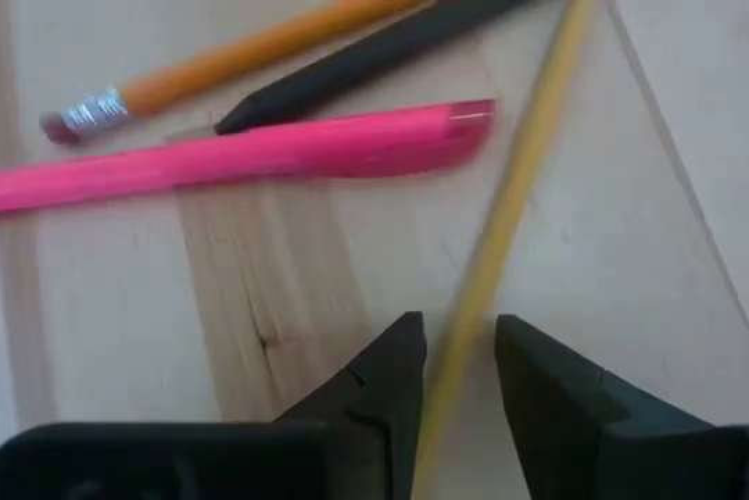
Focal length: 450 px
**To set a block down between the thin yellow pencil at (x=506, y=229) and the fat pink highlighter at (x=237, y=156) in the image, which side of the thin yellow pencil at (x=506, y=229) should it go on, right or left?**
left

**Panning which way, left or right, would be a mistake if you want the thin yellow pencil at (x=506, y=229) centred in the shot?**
left

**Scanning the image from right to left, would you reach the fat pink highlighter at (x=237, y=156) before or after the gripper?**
after

